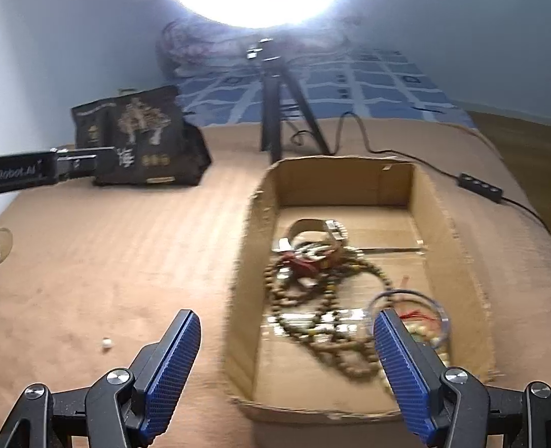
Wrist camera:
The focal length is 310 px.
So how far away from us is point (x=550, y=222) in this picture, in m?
Looks like 0.741 metres.
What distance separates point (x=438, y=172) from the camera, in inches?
Somewhere near 16.1 inches.
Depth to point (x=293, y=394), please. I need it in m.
Depth: 0.201 metres.
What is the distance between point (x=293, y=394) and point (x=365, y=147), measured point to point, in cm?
approx 39.1 centimetres
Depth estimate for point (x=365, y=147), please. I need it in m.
Its depth is about 0.476 metres.
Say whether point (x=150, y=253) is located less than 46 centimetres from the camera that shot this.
yes
